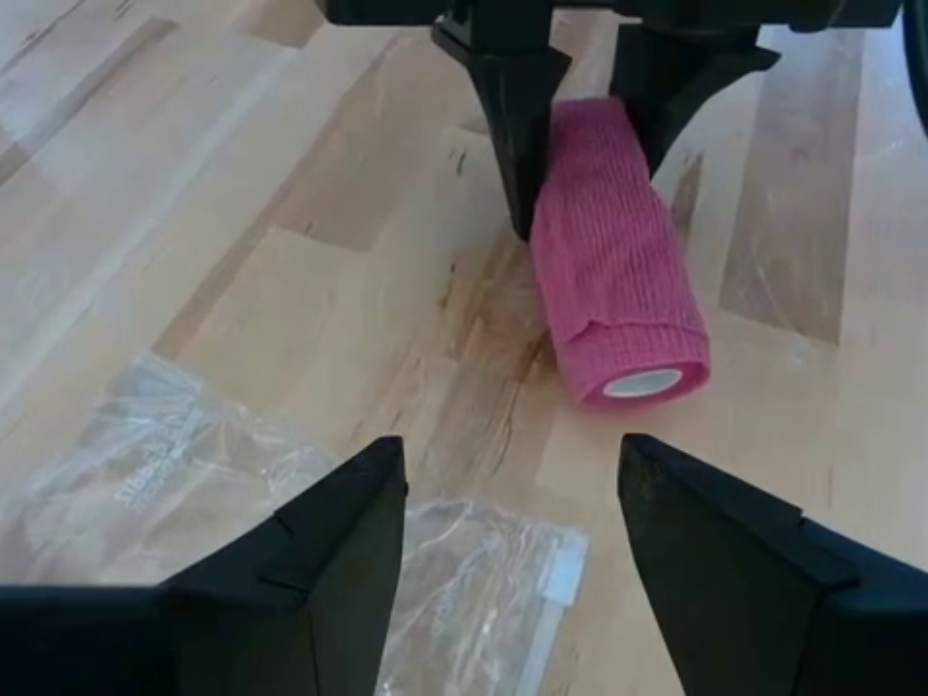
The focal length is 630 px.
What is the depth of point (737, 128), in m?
0.29
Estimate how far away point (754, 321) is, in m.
0.23
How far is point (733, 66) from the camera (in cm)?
19.9
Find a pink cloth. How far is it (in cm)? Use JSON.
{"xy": [623, 318], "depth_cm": 19.0}
